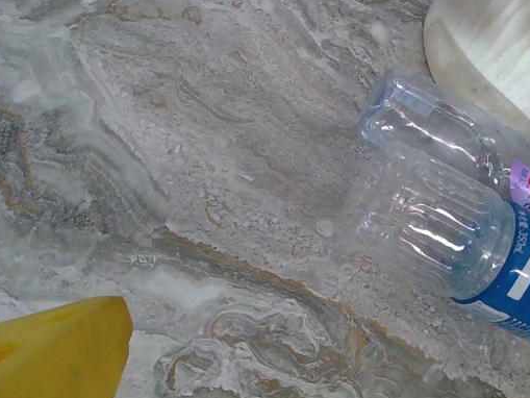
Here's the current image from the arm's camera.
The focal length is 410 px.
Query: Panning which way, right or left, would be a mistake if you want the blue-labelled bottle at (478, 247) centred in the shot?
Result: Left
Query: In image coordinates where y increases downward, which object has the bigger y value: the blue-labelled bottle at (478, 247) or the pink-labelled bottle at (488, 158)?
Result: The blue-labelled bottle
